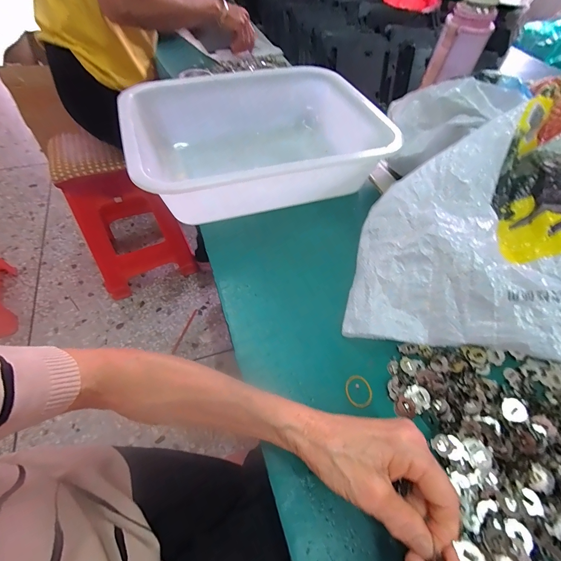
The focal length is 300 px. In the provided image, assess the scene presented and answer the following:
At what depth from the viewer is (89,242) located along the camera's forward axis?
1143 millimetres

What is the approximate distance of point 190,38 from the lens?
895mm

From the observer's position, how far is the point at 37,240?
4.858 ft

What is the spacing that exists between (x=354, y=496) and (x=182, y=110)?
596mm

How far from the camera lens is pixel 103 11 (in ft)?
2.12

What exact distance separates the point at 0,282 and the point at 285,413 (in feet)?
5.40

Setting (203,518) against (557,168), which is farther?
(203,518)

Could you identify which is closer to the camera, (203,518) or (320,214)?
(203,518)

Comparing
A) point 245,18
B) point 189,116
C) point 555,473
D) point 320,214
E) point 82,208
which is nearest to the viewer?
point 555,473

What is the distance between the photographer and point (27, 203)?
171.3cm

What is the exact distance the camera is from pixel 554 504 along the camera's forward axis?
24.0 centimetres

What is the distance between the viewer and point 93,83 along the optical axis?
0.77m

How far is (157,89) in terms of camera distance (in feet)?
1.65

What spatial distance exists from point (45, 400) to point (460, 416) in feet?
1.17

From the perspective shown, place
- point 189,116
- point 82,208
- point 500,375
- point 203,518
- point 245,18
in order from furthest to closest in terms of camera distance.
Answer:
point 82,208, point 245,18, point 189,116, point 203,518, point 500,375

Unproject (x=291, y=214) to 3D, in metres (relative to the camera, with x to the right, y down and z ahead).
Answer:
(0.017, -0.100, 0.472)

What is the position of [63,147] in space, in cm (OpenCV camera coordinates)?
(-68.6, -41.5, 96.0)

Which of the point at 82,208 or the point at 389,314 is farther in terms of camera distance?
the point at 82,208

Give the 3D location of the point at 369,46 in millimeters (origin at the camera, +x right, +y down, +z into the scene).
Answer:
(187, -493, 662)

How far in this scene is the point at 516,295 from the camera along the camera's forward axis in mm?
258

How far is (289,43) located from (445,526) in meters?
1.05

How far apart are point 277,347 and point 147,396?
13.8 cm

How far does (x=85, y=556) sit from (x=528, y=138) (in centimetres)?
61.7
